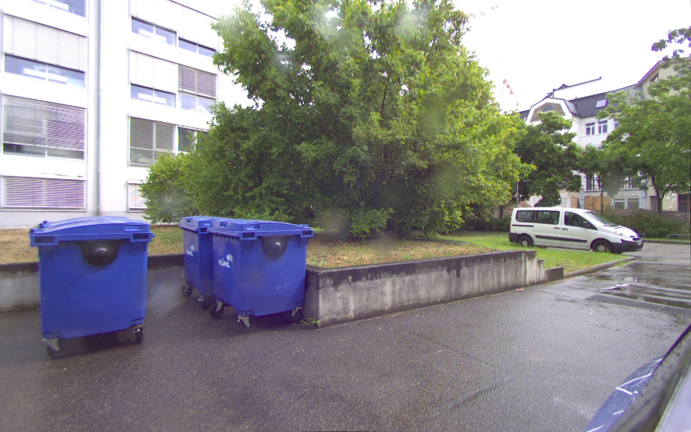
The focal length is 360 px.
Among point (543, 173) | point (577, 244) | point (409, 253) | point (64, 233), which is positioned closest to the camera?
point (64, 233)

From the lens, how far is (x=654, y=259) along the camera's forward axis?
12.4 meters

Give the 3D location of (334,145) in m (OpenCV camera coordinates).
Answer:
(-0.15, -1.52, 8.60)

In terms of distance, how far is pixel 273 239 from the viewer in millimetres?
4225

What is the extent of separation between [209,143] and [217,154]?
0.47 metres

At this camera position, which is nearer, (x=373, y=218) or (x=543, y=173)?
(x=373, y=218)

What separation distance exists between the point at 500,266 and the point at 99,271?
6.63 m

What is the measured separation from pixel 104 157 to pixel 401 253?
52.2 feet

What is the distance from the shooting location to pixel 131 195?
17.1 m

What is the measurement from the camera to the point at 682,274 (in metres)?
9.39

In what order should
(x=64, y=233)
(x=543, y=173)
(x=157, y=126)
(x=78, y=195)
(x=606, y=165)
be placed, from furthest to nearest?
(x=543, y=173) > (x=606, y=165) > (x=157, y=126) > (x=78, y=195) > (x=64, y=233)

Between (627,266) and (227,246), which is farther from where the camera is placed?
(627,266)

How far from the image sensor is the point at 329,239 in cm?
920

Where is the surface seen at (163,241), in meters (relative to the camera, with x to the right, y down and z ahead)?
(-4.41, 0.71, 8.89)

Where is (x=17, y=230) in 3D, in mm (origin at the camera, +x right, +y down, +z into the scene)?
(-10766, 597, 11882)

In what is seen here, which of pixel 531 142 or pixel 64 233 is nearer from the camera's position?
pixel 64 233

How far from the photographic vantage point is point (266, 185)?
8751 mm

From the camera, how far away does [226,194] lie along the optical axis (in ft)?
31.7

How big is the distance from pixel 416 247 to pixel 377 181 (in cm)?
310

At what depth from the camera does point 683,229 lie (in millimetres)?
24588

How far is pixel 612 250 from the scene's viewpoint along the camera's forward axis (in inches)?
520

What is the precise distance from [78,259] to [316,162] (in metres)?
6.61

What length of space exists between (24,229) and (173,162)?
5296 millimetres
